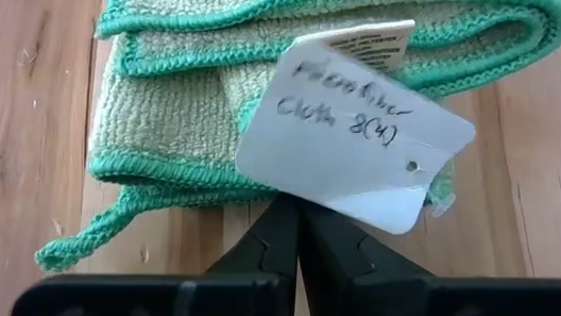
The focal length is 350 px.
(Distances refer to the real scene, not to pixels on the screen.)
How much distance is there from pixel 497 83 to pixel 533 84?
13mm

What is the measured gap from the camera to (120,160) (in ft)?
0.283

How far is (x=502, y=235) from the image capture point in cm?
11.2

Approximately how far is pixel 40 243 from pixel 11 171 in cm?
2.4

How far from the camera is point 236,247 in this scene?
6.9 cm

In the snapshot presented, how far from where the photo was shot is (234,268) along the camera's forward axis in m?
0.060

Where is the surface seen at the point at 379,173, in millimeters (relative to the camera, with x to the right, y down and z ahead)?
(29, 5, 102)

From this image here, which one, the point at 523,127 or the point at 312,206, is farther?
the point at 523,127

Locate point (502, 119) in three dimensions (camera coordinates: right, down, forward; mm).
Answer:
(76, -13, 119)

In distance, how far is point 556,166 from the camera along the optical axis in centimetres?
11.8

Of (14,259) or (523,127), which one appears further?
(523,127)

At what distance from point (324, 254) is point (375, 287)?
0.89 inches

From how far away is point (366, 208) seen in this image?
0.341 ft

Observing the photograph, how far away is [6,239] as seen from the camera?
0.099 meters

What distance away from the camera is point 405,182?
0.103 metres

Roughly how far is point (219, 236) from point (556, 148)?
0.382 feet

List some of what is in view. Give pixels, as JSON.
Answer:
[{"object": "white paper tag", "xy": [355, 128]}]
